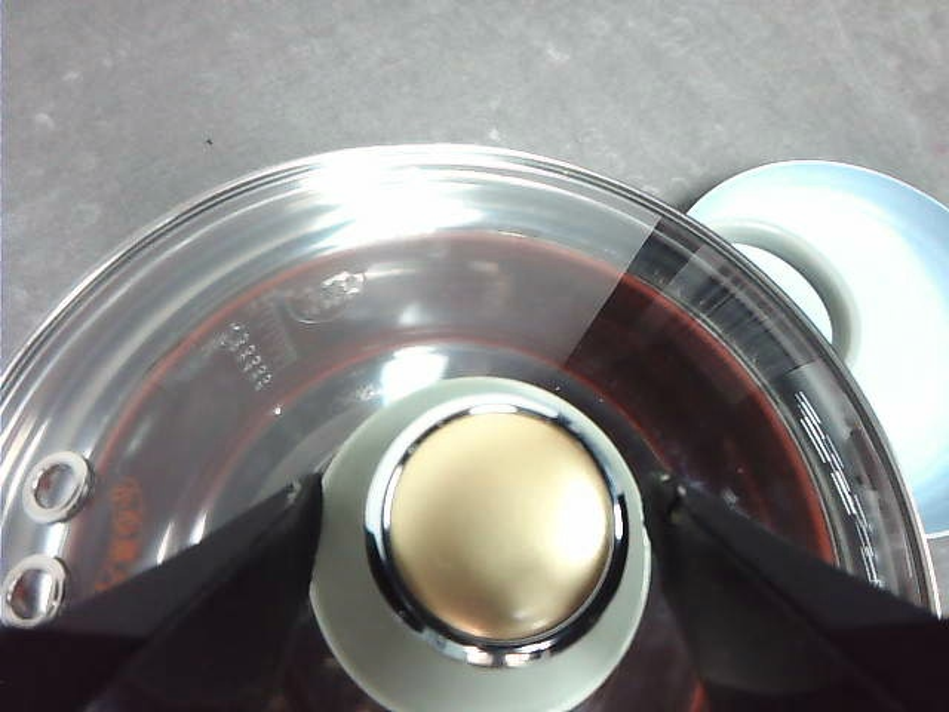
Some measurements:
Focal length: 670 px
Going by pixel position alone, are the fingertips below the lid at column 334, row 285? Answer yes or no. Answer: yes
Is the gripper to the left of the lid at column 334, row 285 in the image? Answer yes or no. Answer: no
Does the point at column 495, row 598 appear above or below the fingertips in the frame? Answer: below
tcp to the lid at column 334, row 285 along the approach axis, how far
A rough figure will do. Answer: 10cm
